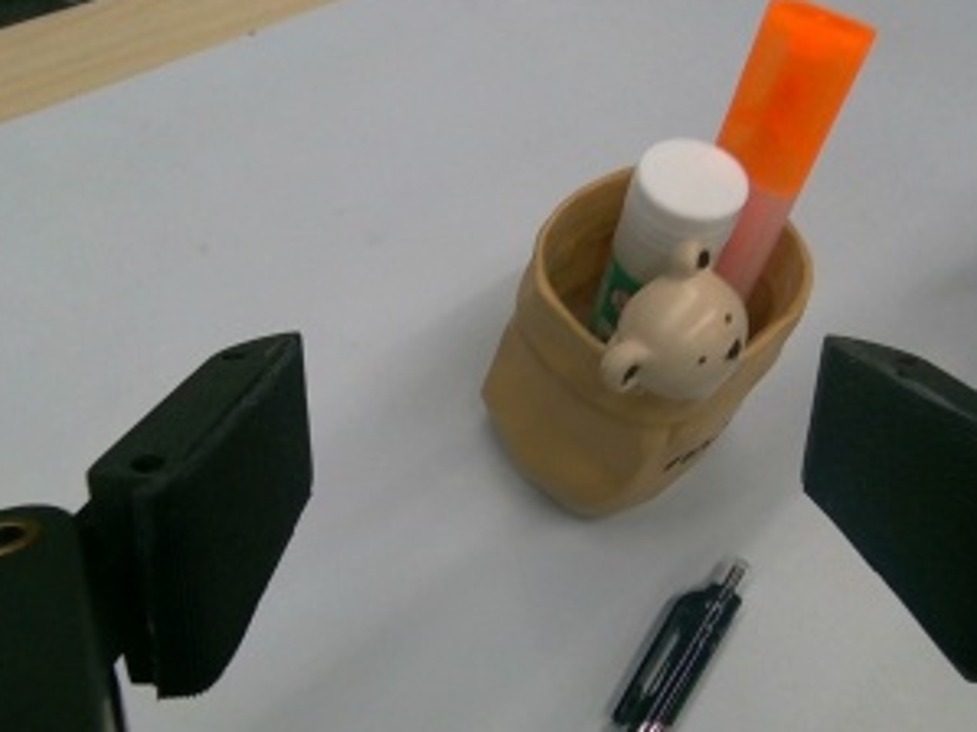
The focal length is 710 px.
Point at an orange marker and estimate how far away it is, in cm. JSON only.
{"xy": [808, 53], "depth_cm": 15.5}
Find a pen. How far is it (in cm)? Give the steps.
Position in the image: (704, 609)
Opposite edges: (651, 647), (700, 674)
Size in pixels = sqrt((700 - 651)^2 + (674 - 647)^2) = 56 px
True size ≈ 1.5 cm
Distance = focal length * true size / size in pixels = 710 * 1.5 / 56 = 19.0 cm
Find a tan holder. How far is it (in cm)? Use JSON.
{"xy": [602, 446], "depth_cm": 18.9}
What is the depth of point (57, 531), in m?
0.07
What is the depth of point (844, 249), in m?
0.29
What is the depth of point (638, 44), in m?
0.36
